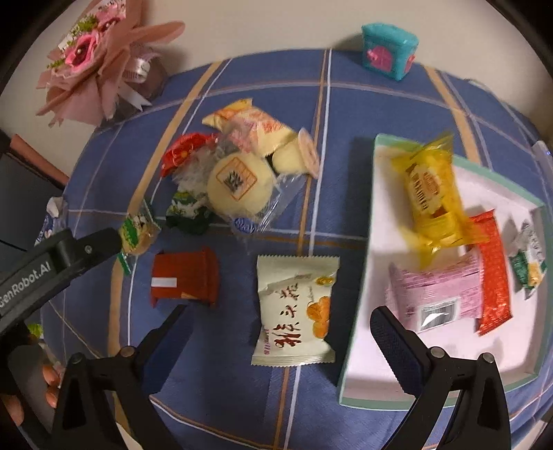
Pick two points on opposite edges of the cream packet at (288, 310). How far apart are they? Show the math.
Real size ≈ 5.3 cm
Edges: (259, 309), (329, 312)
Size in pixels = √((329 - 259)² + (312 - 309)²) = 70 px
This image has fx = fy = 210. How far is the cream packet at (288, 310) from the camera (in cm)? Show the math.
Distance = focal length · real size / size in pixels = 210 · 5.3 / 70 = 15.9 cm
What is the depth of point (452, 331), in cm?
13.5
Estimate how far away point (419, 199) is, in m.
0.143
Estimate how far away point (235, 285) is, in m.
0.185
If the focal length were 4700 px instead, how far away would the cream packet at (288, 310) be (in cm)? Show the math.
Distance = focal length · real size / size in pixels = 4700 · 5.3 / 70 = 355.9 cm
